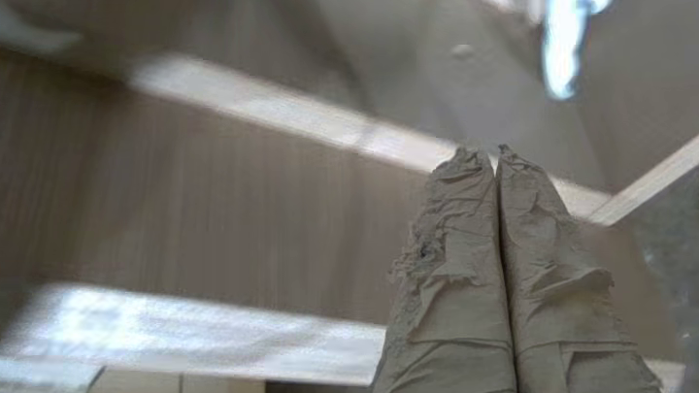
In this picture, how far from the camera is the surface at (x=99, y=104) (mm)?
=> The depth is 208 millimeters.
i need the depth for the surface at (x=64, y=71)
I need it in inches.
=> Depth: 8.2 inches.
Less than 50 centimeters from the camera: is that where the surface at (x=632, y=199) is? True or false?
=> True.
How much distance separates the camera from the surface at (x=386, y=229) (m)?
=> It's 0.238 meters away.
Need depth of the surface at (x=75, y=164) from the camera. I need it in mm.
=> 194 millimeters or so.
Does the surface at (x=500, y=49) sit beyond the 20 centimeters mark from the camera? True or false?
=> True.
